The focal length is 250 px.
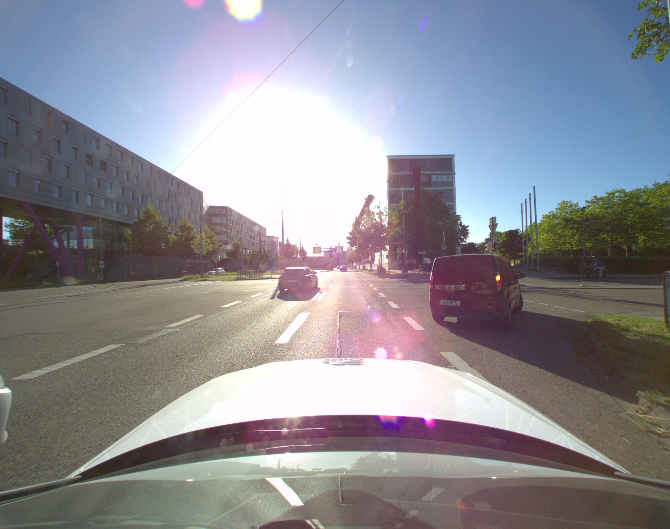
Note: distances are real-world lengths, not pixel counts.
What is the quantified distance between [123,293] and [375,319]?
16.2m

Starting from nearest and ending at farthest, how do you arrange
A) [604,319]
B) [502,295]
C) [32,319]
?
[502,295], [604,319], [32,319]

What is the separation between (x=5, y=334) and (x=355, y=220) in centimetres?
4392

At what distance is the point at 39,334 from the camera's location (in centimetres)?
590

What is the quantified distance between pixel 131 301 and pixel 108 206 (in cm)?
5476

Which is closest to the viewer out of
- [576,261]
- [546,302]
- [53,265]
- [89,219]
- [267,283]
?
[546,302]

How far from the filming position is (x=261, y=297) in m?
12.1

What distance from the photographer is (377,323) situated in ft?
21.9

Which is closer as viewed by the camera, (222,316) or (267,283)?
(222,316)

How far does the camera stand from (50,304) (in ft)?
35.4

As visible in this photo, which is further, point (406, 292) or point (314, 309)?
point (406, 292)

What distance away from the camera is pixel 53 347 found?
4.81m

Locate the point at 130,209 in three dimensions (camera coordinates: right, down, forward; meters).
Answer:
(-46.44, -11.84, 55.70)

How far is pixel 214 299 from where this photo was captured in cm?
1170

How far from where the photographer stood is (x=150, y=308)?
30.9 feet

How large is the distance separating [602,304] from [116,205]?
7205 cm

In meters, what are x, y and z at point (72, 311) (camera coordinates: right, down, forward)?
(-9.53, 1.69, 8.95)

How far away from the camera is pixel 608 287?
1401cm

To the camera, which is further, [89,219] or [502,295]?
[89,219]

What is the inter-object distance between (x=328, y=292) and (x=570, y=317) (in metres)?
9.71

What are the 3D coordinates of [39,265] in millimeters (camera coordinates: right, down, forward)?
(-55912, 531, 46635)

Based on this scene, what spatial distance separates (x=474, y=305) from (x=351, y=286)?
12238 millimetres

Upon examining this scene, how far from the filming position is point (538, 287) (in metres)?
15.0
